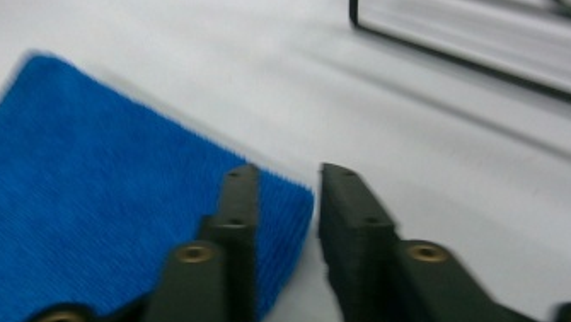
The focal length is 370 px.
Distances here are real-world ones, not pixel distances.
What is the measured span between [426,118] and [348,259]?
0.10m

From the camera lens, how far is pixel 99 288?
0.367ft

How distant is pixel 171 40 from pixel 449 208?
16.2cm

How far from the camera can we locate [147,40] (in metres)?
0.20

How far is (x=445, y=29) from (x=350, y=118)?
0.07 metres

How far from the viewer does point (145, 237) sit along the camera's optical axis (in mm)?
123

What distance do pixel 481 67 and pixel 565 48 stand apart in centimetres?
3.5

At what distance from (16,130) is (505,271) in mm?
207

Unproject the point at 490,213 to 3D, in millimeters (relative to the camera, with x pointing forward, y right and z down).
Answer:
(133, 71, 18)

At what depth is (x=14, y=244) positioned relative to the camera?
130 mm

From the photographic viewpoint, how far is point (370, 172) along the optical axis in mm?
146

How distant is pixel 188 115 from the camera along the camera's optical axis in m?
0.17

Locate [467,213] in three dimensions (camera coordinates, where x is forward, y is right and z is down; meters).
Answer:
(0.134, 0.063, 0.019)

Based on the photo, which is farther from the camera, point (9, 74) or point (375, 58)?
point (9, 74)

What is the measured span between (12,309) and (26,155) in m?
0.07

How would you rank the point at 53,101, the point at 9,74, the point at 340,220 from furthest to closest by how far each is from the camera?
1. the point at 9,74
2. the point at 53,101
3. the point at 340,220

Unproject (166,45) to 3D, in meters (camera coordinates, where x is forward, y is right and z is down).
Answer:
(0.200, -0.066, -0.064)

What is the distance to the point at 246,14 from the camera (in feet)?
0.68

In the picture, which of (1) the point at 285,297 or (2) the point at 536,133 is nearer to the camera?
(1) the point at 285,297

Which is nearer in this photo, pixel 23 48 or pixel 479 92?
pixel 479 92

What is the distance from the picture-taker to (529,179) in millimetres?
139

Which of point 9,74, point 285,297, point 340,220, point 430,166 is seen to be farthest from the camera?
point 9,74

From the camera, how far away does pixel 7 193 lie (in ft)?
0.48
